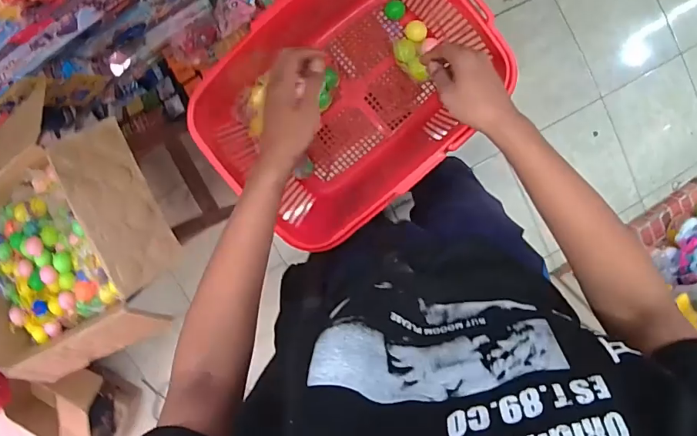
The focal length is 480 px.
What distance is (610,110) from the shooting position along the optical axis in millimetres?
1400

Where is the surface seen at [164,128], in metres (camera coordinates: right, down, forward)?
(-0.541, -0.249, 1.296)

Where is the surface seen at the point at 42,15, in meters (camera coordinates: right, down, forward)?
(-0.398, -0.245, 0.473)

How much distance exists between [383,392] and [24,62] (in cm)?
67.3

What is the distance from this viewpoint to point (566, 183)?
0.450 m

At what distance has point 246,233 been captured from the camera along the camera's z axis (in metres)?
0.501

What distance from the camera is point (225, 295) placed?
0.469 metres

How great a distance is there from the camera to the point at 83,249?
0.769 metres

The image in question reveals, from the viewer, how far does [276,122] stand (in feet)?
1.801

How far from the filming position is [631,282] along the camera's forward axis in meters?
0.391

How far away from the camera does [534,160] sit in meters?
0.472

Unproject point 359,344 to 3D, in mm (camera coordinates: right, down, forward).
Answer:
(7, 87, 319)

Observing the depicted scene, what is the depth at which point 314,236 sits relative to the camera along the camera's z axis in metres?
0.643
